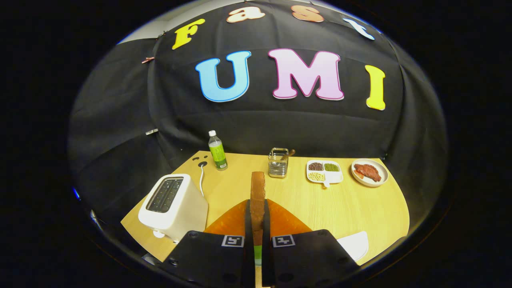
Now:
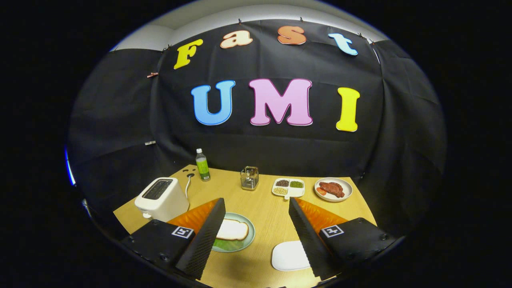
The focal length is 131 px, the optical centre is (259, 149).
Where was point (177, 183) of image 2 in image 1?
[190, 182]
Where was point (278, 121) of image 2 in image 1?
[306, 93]
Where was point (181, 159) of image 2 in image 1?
[190, 146]
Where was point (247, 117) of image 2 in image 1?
[268, 90]
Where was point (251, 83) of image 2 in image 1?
[271, 53]
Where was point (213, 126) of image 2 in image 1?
[226, 103]
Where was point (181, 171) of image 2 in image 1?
[190, 159]
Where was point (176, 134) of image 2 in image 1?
[181, 118]
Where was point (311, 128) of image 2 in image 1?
[342, 103]
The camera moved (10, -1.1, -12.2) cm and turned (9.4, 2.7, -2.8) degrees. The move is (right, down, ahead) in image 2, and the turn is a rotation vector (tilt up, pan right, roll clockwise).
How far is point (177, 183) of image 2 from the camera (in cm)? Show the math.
In image 1: (190, 182)
Lens distortion: too large to triangulate
Depth by eye ≈ 40.0 cm
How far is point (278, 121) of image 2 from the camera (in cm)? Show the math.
In image 1: (306, 93)
Lens distortion: too large to triangulate
Depth by eye ≈ 70.4 cm
